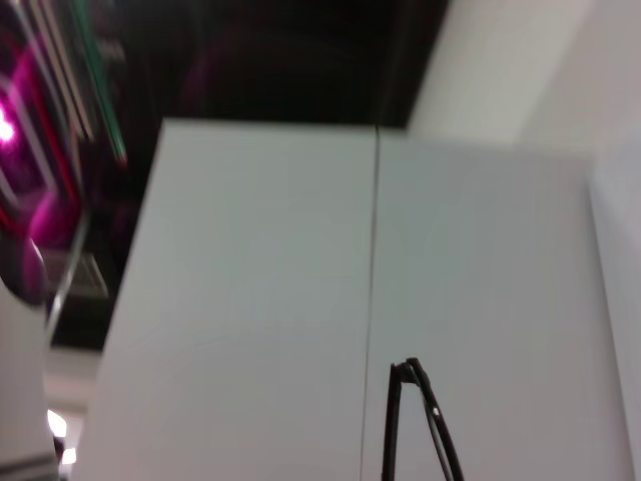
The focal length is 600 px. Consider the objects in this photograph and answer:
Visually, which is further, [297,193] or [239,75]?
[239,75]

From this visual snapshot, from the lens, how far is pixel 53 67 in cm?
325.9

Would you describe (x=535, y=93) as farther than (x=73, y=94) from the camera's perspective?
No

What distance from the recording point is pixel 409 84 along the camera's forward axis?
2.449 metres

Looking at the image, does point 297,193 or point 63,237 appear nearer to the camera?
point 297,193

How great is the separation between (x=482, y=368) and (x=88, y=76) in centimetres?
306.7

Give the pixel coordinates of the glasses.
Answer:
(392, 426)

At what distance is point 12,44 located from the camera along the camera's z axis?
3.116m

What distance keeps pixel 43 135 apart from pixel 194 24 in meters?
1.234

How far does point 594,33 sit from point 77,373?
13.537 feet

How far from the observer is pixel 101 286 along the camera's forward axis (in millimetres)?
4389

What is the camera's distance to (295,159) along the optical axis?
3.547 feet

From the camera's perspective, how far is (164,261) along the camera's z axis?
39.09 inches

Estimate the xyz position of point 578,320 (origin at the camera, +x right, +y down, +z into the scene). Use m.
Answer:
(0.381, 0.118, 0.929)

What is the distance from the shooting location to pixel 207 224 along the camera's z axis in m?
1.023

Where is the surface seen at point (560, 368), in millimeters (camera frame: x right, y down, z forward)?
(340, 184, 894)

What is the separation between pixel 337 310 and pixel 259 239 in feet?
0.589

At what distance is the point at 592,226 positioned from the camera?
100.8cm
